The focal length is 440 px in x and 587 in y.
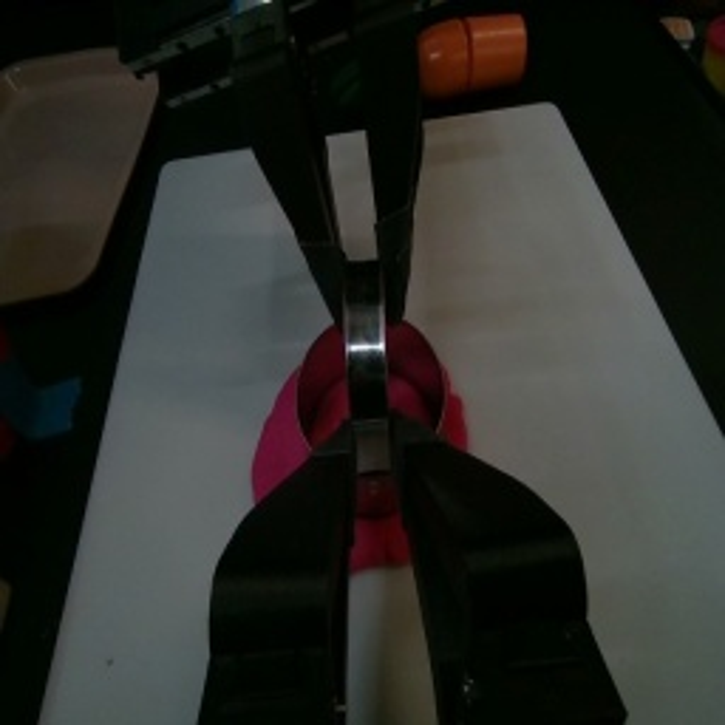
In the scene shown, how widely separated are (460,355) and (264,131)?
111mm

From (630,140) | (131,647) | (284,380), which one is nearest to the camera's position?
(131,647)

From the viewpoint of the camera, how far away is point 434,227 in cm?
24.0

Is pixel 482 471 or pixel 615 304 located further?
pixel 615 304

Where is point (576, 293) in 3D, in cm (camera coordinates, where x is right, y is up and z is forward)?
(10.3, 2.6, 21.2)

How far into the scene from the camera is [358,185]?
0.260 m

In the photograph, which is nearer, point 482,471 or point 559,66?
point 482,471

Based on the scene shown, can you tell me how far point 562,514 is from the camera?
16.6 centimetres

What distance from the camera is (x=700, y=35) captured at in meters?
0.516

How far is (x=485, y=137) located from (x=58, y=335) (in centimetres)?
25.5

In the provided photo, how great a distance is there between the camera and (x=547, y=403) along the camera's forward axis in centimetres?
18.7

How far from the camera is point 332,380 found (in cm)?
18.5

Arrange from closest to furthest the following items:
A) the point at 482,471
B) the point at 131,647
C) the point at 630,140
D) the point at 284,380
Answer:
the point at 482,471 → the point at 131,647 → the point at 284,380 → the point at 630,140

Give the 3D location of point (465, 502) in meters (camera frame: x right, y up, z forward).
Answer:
(0.020, -0.020, 0.087)

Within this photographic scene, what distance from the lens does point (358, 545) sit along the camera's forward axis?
16.1 centimetres

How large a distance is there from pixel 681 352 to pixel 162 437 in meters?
0.230

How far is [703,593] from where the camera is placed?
149 mm

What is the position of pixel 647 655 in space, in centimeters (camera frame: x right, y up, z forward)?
(9.3, -7.1, 14.3)

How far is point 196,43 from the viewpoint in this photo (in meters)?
0.139

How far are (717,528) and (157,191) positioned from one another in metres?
0.307

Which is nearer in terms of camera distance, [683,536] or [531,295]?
[683,536]

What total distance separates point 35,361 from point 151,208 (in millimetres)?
92

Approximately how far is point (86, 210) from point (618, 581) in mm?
312
